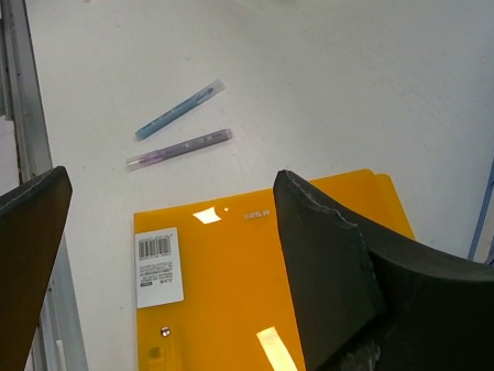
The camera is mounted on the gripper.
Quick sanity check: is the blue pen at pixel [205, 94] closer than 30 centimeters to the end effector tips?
no
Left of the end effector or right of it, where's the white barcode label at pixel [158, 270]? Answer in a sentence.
With respect to the fingers, the white barcode label at pixel [158, 270] is located on the left.
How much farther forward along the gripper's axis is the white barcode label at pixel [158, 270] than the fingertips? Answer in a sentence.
Moving straight along its axis, the tool tip reaches the level of the white barcode label at pixel [158, 270] after 6.9 centimeters.
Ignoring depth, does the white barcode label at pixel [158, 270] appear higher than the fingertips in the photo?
No.
